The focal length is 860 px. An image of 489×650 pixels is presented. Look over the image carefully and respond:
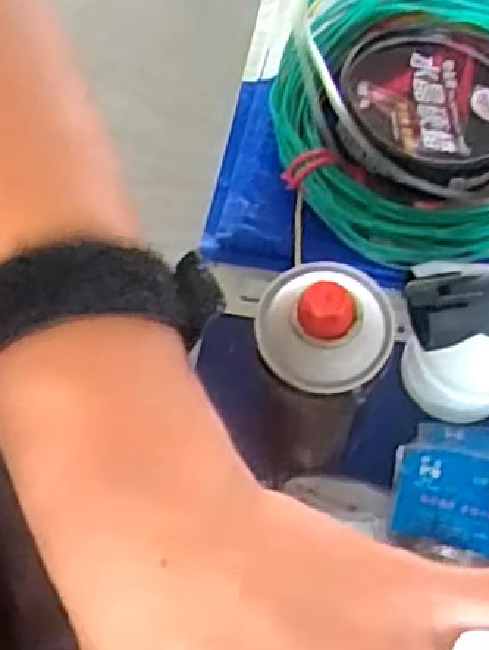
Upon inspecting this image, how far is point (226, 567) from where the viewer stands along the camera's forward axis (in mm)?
220

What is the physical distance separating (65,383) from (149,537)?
0.044 m

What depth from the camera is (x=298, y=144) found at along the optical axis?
56.4 centimetres

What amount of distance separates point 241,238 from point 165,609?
36.6 centimetres

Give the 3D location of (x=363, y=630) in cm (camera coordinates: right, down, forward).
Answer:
(3.0, 7.8, 22.2)

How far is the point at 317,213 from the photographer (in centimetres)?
54.5

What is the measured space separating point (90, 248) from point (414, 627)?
0.133 m

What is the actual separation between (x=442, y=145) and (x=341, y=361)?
0.734 ft

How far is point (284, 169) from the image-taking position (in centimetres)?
56.3

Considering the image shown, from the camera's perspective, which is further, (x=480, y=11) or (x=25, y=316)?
(x=480, y=11)

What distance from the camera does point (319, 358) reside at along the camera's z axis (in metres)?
0.376

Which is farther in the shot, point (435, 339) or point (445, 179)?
point (445, 179)

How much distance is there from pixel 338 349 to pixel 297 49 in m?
0.272

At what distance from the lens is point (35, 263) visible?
0.225 metres

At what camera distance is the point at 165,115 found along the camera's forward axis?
56.1 cm

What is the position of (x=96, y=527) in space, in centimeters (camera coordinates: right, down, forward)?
(-3.7, 5.1, 21.8)

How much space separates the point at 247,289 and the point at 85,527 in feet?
1.193

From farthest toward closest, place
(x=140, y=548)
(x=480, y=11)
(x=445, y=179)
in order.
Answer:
(x=480, y=11) → (x=445, y=179) → (x=140, y=548)

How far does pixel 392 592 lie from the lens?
0.761 ft

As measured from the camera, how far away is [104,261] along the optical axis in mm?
231

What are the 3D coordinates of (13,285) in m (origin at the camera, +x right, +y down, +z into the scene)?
(-0.061, -0.010, 0.226)

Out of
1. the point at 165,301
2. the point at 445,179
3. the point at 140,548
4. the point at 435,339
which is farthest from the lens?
the point at 445,179
